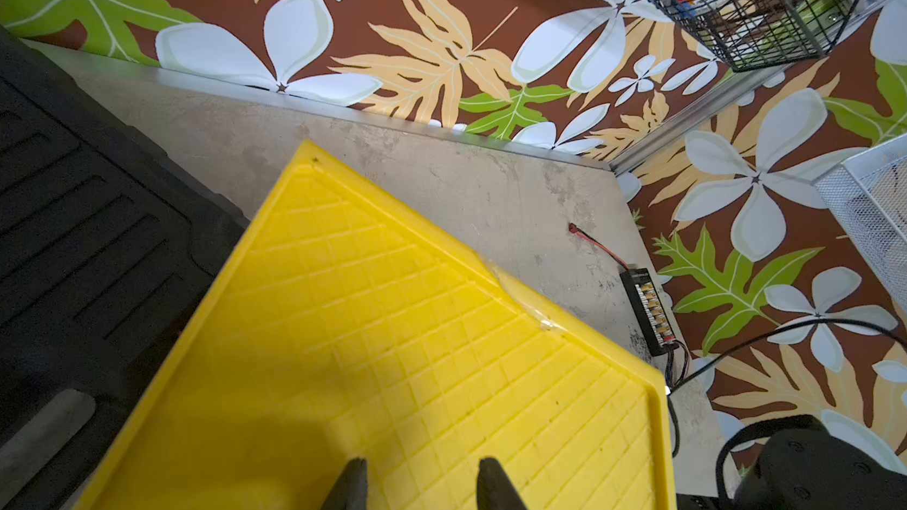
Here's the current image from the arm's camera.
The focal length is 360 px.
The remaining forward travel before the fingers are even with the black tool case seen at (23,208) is 123 mm.
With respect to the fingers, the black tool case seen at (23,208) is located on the left.
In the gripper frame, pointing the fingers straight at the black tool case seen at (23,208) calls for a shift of 212 mm left and 31 mm up.
